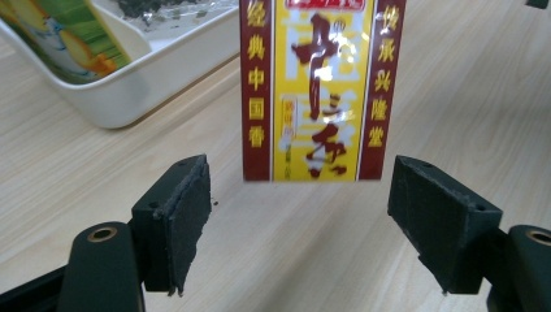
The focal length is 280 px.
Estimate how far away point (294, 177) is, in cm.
11.7
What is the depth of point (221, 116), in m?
0.230
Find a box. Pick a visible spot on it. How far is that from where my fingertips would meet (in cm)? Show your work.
Where the fingertips would meet: pixel (299, 174), depth ~ 11.4 cm
Box: pixel (320, 44), depth ~ 10.5 cm
Forward = object depth - fingertip depth = 10.5 - 11.4 = -0.9 cm
Right of the fingertips ~ 0.7 cm
Down from the fingertips ~ -4.9 cm
Distance = sqrt(forward**2 + right**2 + down**2) = sqrt((-0.9)**2 + 0.7**2 + (-4.9)**2) = 5.0 cm
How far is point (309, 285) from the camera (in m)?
0.155
